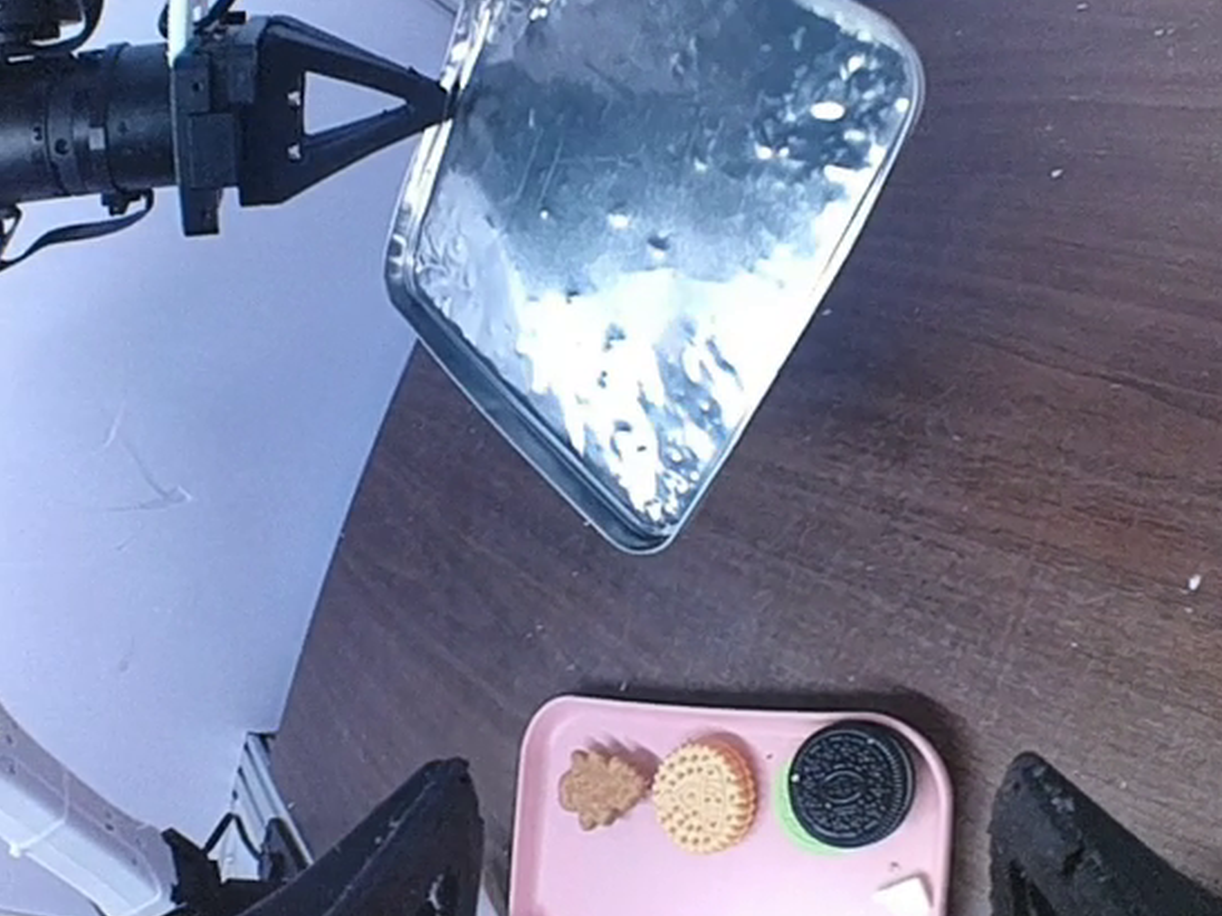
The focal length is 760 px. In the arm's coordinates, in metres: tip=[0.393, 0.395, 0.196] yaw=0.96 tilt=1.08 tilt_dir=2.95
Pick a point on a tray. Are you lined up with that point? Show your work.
Tray: at (615, 883)
Going straight down, the gripper lands at: (1055, 771)
Error right in the picture ≈ -0.199 m
Error up in the picture ≈ -0.042 m
Picture right, in the arm's axes = (cos(yaw), sin(yaw)) = (cos(0.96), sin(0.96)) = (0.574, 0.819)
Picture up, in the arm's axes = (-sin(yaw), cos(yaw)) = (-0.819, 0.574)
Move = error right × picture right + error up × picture up = -0.199 × (0.574, 0.819) + (-0.042) × (-0.819, 0.574) = (-0.080, -0.187) m
New position = tip + move = (0.393, 0.395) + (-0.080, -0.187) = (0.313, 0.208) m
Distance to move = √((-0.080)² + (-0.187)²) = 0.203 m
Lined up (within 0.02 m)? 0.203 ≥ 0.02, so no
